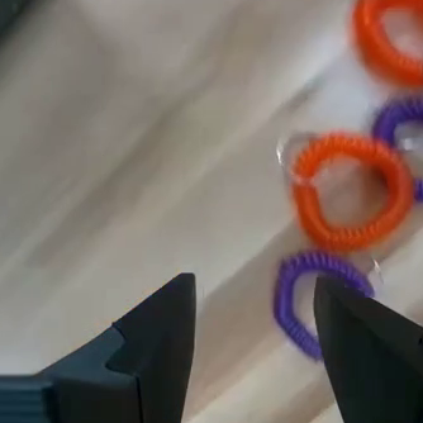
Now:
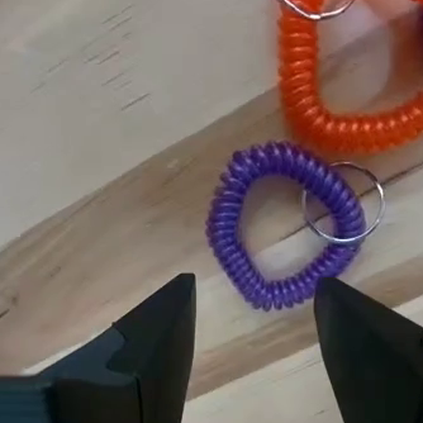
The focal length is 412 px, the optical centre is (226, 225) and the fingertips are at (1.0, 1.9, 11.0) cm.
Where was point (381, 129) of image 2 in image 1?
[366, 232]
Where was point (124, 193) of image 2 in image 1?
[219, 301]
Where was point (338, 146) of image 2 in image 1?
[343, 245]
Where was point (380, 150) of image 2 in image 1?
[369, 243]
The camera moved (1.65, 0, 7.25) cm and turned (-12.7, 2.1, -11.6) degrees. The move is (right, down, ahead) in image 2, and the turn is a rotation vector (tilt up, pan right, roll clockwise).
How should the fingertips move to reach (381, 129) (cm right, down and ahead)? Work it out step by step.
In image 1: (366, 232)
Lens distortion: small
With the camera's turn undone = (366, 232) rotated by (12.7, -2.1, 11.6) degrees = (356, 167)
Disparity in y = 167 - 129 = 38 px
Pixels from centre = 167 - 225 = -58 px
Depth = (focal length × move down - pixels from centre × move ahead) / disparity = (412 × 0 - (-58) × 7.25) / 38 = (0 - (-420.5)) / 38 = 420.5 / 38 = 11.1 cm
Right of the camera = (x - centre x) × depth / focal length = (381 - 226) × 11.1 / 412 = 4.2 cm
Down from the camera = (y - centre y) × depth / focal length = (129 - 225) × 11.1 / 412 = -2.6 cm
Offset = (right, down, depth) - fingertips = (4.2, -2.6, 11.1) - (1.0, 1.9, 11.0) = (3.2, -4.5, 0.1) cm
Would the fingertips close on that exact spot? no
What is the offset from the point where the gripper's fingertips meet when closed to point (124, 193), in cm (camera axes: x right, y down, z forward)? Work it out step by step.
In image 1: (219, 301)
Lens distortion: small
With the camera's turn undone = (219, 301) rotated by (12.7, -2.1, 11.6) degrees = (198, 205)
Disparity in x = 198 - 124 = 74 px
Pixels from centre = 198 - 226 = -28 px
Depth = (focal length × move right - pixels from centre × move ahead) / disparity = (412 × 1.65 - (-28) × 7.25) / 74 = (679.8 - (-203)) / 74 = 882.8 / 74 = 11.9 cm
Right of the camera = (x - centre x) × depth / focal length = (124 - 226) × 11.9 / 412 = -2.9 cm
Down from the camera = (y - centre y) × depth / focal length = (193 - 225) × 11.9 / 412 = -0.9 cm
Offset = (right, down, depth) - fingertips = (-2.9, -0.9, 11.9) - (1.0, 1.9, 11.0) = (-3.9, -2.8, 0.9) cm
Would the fingertips close on that exact spot? no
